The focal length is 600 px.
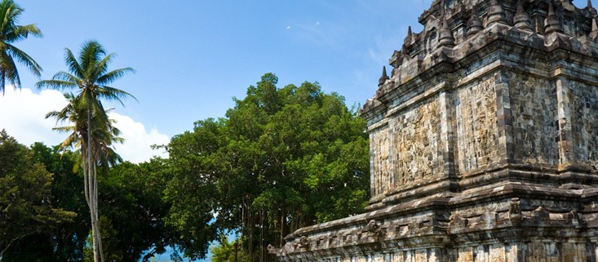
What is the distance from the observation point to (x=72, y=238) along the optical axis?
47034 millimetres

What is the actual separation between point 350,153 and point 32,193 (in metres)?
21.7

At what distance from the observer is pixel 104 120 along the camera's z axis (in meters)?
36.2

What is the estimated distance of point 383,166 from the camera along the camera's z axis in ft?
66.1

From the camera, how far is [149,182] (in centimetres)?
4011

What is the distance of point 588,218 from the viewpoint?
12492 mm

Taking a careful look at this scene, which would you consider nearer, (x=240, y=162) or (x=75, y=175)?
(x=240, y=162)

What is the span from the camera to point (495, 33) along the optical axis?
594 inches

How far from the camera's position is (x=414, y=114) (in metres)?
18.5

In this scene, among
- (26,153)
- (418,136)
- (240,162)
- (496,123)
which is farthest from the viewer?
(26,153)

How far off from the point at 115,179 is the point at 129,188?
1.30m

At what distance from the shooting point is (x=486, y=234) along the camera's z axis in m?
12.5

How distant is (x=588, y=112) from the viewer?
52.4 ft

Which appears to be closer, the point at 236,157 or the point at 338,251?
the point at 338,251

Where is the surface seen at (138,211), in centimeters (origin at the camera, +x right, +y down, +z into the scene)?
(-1235, 627, 4844)

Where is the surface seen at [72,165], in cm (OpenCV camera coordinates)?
(-1703, 259, 4775)

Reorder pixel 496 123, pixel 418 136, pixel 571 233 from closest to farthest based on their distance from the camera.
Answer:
pixel 571 233, pixel 496 123, pixel 418 136

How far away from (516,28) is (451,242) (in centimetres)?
623

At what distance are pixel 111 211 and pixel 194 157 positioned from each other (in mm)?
12072

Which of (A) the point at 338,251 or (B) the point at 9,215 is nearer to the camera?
(A) the point at 338,251

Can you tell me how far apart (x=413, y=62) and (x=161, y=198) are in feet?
89.1

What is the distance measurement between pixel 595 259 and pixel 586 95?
17.9 ft

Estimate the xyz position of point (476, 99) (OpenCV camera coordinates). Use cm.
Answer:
(482, -84, 1598)
